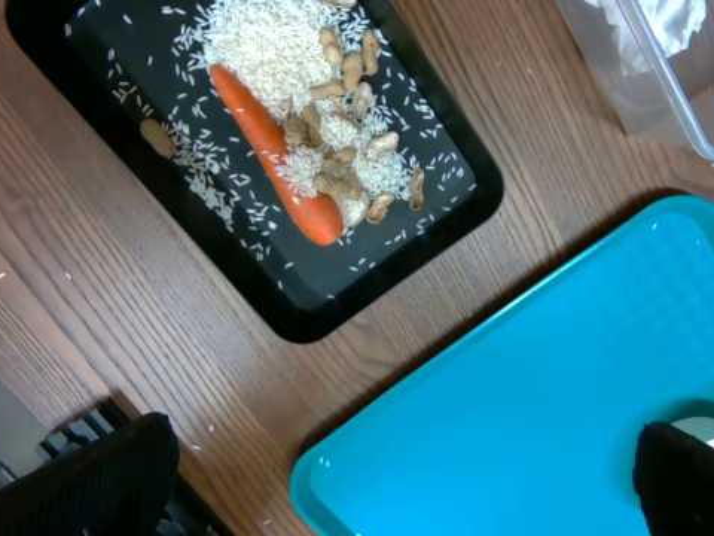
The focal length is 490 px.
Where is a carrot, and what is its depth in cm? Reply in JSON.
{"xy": [314, 213], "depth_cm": 32.3}
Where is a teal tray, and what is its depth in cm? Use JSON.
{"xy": [646, 340], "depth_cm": 39.9}
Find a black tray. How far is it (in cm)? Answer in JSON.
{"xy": [305, 297], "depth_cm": 36.6}
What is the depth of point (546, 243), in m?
0.37
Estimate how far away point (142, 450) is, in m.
0.08
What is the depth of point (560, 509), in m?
0.44
